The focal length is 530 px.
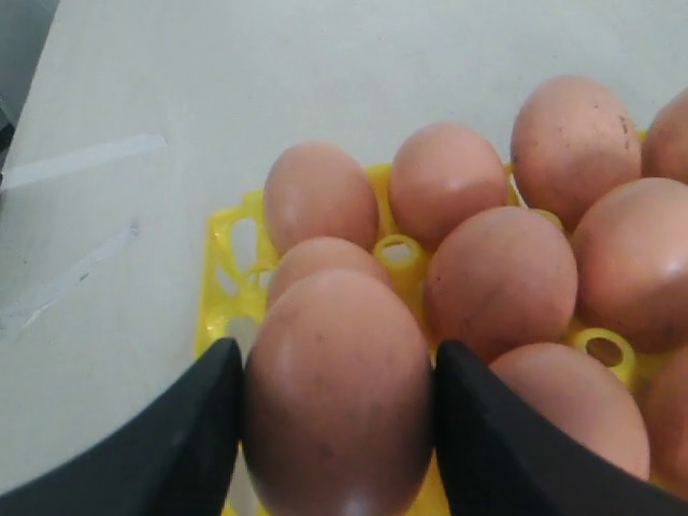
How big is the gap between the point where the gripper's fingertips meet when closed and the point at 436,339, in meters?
0.035

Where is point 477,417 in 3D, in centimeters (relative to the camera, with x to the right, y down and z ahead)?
(2.3, 3.0, 8.9)

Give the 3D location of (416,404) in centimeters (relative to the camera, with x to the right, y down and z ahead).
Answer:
(1.4, 3.2, 10.2)

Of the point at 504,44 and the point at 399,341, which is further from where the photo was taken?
the point at 504,44

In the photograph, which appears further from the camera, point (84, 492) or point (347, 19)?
point (347, 19)

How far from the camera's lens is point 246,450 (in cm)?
10.7

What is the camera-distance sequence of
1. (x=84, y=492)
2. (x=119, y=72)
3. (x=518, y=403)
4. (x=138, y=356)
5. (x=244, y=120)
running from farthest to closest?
(x=119, y=72), (x=244, y=120), (x=138, y=356), (x=518, y=403), (x=84, y=492)

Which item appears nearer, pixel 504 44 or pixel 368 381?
pixel 368 381

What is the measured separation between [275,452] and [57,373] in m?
0.170

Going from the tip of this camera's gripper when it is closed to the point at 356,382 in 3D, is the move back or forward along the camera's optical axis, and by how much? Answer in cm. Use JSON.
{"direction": "back", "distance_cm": 2.3}

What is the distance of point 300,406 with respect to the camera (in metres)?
0.097

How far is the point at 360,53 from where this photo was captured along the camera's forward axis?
36.4 centimetres

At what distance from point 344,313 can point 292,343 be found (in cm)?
1.1

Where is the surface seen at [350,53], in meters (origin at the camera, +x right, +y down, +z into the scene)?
(0.006, -0.126, 0.366)

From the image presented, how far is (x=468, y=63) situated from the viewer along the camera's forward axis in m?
0.337

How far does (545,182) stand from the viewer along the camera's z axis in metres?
0.185

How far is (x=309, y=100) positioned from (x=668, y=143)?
0.207 m

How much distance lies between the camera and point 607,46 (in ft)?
1.073

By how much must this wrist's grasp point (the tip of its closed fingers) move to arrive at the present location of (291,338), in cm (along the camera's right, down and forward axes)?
(-0.9, -1.2, -1.8)

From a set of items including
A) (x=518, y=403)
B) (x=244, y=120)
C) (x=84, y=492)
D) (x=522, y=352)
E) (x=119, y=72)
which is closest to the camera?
(x=84, y=492)

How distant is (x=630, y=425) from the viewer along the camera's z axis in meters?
0.106

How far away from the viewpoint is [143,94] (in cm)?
37.0

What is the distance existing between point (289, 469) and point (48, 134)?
1.091 ft

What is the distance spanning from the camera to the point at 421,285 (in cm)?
16.7

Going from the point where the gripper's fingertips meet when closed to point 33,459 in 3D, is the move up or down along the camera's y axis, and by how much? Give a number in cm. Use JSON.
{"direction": "down", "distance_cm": 5.4}

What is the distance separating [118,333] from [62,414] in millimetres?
38

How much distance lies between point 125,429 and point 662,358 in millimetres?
140
